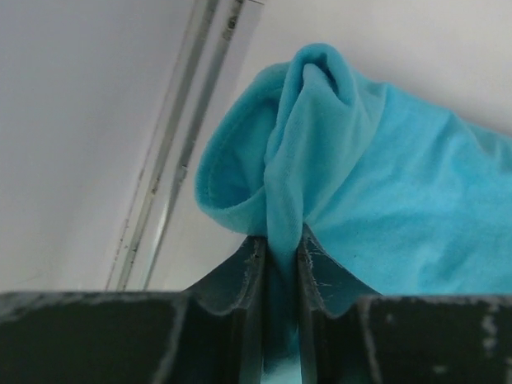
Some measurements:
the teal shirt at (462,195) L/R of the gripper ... Right
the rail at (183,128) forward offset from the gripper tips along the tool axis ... 117 millimetres
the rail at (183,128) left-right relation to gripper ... Left
